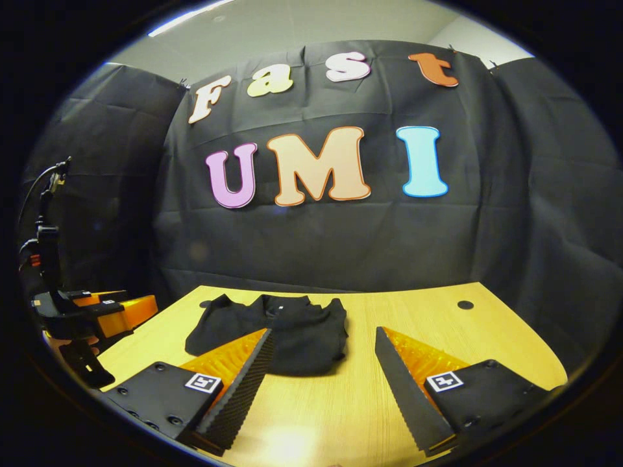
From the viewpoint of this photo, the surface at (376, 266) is 28.8 in away.
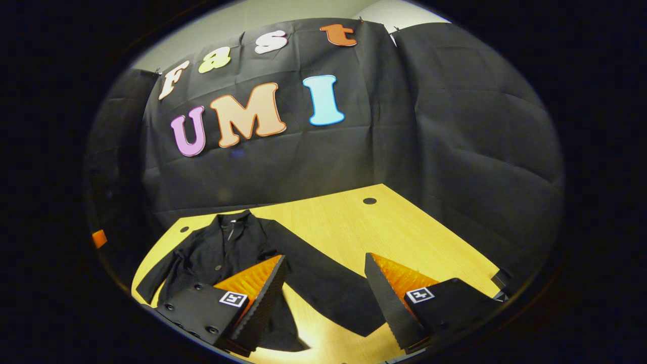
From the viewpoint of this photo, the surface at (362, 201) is 23.5 in away.
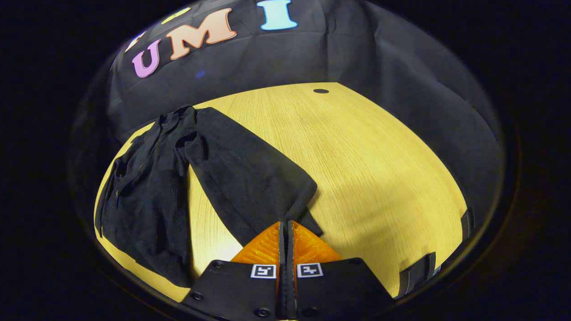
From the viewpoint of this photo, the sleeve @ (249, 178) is 7.3 in away.
